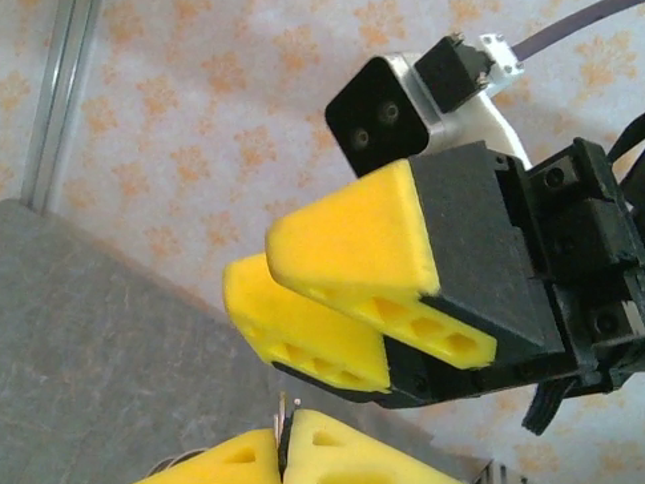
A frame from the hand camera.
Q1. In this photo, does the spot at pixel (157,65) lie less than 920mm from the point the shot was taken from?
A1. Yes.

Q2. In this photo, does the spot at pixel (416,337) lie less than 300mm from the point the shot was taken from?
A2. Yes.

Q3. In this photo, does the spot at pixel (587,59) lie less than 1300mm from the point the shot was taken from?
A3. Yes.

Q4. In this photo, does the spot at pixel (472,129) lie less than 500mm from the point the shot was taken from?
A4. Yes.

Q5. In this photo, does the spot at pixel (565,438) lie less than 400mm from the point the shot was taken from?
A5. No.

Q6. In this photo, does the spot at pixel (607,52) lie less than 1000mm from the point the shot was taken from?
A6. Yes.

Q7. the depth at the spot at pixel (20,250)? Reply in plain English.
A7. 615mm or so.

